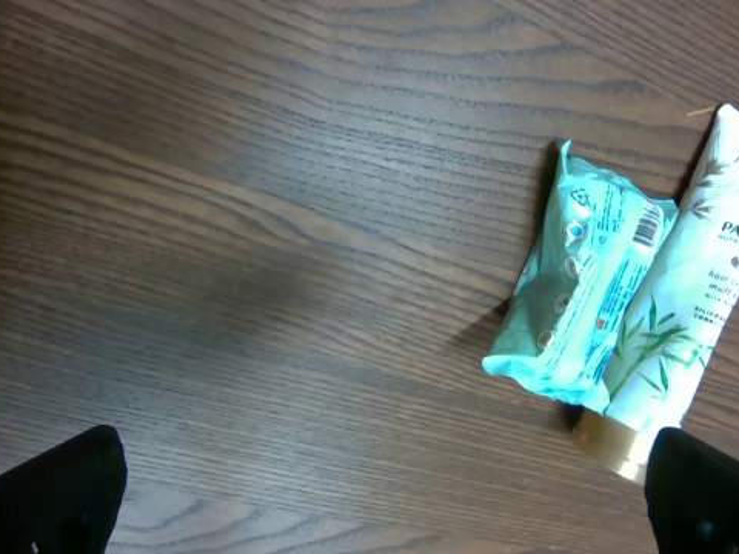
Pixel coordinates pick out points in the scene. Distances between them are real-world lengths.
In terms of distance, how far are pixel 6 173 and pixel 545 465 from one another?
1.053 feet

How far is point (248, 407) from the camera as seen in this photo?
256 mm

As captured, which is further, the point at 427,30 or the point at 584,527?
the point at 584,527

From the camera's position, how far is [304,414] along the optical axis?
263 mm

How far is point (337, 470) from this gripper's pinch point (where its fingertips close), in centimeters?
19.5

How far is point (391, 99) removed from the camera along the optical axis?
0.237 m

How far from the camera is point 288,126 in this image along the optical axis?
0.754 ft

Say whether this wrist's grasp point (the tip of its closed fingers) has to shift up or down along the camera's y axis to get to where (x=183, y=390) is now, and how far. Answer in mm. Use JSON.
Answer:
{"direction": "down", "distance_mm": 22}

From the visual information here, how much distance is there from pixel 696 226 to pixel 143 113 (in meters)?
0.283

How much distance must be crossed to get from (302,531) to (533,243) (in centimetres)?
20.5

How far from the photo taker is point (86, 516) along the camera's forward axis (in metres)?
0.083

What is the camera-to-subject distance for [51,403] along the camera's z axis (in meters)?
0.235

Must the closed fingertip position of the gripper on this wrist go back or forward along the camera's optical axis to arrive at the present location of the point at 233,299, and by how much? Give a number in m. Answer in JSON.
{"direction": "forward", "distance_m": 0.147}

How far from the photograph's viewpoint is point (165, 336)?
0.785ft

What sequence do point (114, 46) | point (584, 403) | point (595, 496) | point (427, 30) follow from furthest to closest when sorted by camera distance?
point (595, 496), point (584, 403), point (427, 30), point (114, 46)

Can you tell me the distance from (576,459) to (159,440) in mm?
245

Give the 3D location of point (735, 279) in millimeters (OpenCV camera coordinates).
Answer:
(200, 1, 267)

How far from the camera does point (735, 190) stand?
0.269 metres

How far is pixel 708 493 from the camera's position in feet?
0.242

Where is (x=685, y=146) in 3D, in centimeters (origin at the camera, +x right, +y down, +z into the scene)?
(17.9, -7.4, 27.8)

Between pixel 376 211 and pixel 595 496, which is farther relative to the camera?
pixel 595 496

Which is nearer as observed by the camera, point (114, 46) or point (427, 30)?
point (114, 46)

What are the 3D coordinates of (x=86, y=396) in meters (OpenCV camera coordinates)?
(-0.134, 0.057, 0.237)

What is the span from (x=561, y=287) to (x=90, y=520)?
0.217 meters

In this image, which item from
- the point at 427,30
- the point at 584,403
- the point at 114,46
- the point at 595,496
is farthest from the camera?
the point at 595,496

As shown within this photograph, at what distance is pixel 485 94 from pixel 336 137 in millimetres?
78

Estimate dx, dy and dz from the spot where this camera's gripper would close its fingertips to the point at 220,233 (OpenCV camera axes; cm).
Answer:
(-7.0, -5.4, 13.9)
